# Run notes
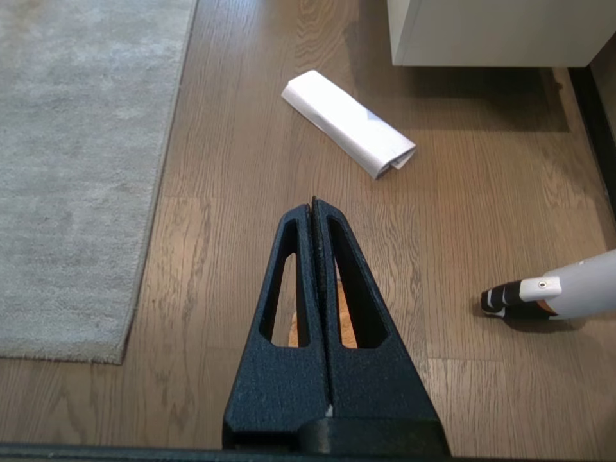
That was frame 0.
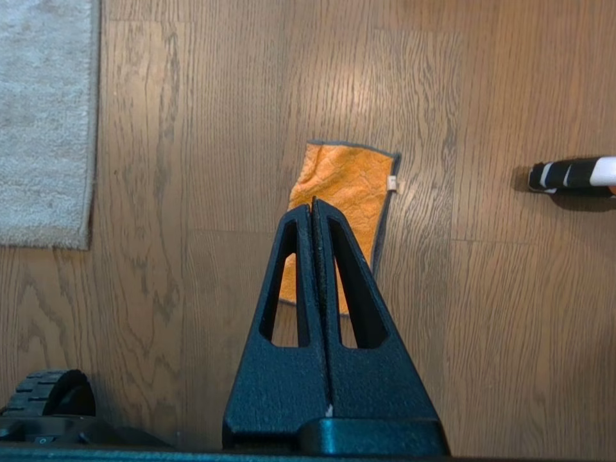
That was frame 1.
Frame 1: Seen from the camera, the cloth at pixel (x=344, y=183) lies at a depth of 58 centimetres.
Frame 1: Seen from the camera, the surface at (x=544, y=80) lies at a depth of 61 centimetres.
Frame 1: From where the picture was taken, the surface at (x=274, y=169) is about 59 centimetres away.
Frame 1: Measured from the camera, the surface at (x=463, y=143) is 60 centimetres away.
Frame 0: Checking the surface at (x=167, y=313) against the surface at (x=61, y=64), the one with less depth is the surface at (x=167, y=313).
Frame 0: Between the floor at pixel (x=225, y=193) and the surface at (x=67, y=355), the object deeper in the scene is the floor at pixel (x=225, y=193).
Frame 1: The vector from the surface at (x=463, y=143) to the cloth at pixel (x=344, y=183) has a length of 18 centimetres.
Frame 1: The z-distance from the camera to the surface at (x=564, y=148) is 61 centimetres.
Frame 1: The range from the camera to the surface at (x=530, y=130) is 61 centimetres.
